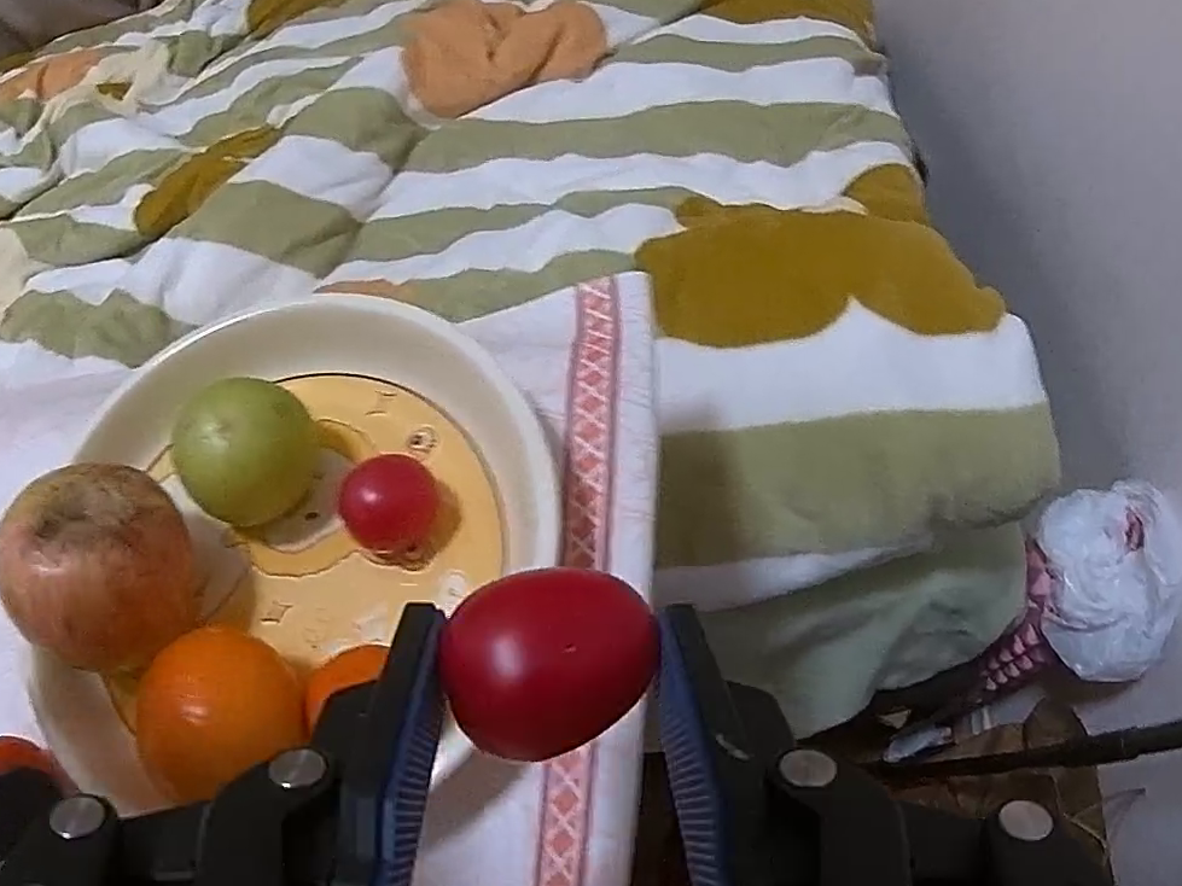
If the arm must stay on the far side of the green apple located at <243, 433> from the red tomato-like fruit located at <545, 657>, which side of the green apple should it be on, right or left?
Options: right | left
left
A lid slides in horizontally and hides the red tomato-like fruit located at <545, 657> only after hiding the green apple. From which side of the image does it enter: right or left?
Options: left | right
left
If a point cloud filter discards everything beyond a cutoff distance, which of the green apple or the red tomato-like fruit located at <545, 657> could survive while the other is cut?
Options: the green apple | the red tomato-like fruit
the red tomato-like fruit
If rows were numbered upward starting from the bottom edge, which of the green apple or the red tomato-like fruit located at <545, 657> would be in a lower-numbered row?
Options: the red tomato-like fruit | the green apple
the red tomato-like fruit
